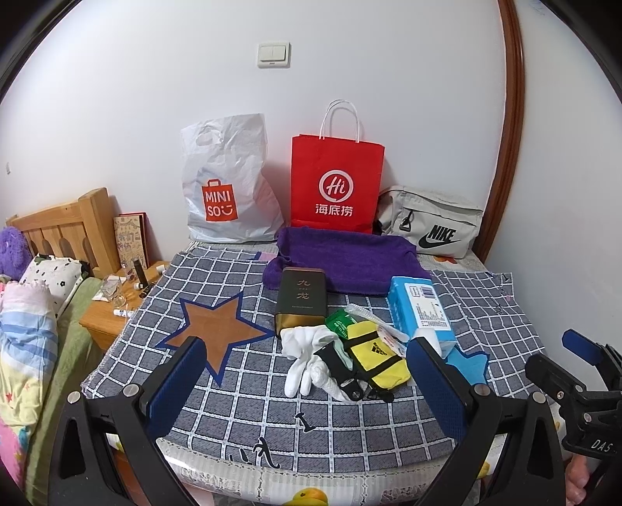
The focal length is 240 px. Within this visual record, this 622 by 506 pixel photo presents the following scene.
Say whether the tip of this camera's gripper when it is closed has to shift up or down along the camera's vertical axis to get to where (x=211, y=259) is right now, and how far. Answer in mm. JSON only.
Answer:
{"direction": "up", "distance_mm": 61}

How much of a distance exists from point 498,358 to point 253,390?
0.454m

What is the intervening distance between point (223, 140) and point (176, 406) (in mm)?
501

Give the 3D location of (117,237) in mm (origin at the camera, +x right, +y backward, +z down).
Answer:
(-745, -717, -130)

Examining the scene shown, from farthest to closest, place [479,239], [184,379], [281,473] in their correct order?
[479,239] > [281,473] > [184,379]

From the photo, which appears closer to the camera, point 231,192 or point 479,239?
point 231,192

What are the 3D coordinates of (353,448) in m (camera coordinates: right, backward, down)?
(0.057, -0.234, 0.221)

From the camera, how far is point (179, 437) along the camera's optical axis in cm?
21.3

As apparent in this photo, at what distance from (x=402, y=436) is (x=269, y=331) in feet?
0.871

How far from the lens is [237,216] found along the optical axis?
53.4 cm

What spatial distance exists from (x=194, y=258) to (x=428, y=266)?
23.80 inches

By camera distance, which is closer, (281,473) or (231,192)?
(281,473)

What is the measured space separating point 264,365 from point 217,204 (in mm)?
374

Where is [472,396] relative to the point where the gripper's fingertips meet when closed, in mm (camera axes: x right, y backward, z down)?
(59, 70, 10)

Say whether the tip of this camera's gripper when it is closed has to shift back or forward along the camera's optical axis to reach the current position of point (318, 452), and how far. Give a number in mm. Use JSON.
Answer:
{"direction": "forward", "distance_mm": 98}

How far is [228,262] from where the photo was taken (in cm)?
53.4

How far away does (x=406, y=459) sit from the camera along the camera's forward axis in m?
0.214

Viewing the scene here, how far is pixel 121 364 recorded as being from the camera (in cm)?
27.7

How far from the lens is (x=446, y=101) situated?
50.4cm

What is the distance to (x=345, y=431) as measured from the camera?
0.257 m

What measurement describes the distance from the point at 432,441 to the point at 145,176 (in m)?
1.011

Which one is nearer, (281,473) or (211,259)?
(281,473)

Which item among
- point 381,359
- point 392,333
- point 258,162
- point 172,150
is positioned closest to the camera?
point 381,359

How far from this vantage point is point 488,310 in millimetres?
446

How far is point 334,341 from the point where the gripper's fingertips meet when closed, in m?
0.201

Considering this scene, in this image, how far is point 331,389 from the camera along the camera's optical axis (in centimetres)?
29.4

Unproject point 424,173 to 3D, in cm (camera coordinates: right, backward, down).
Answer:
(37.4, -65.0, -31.1)
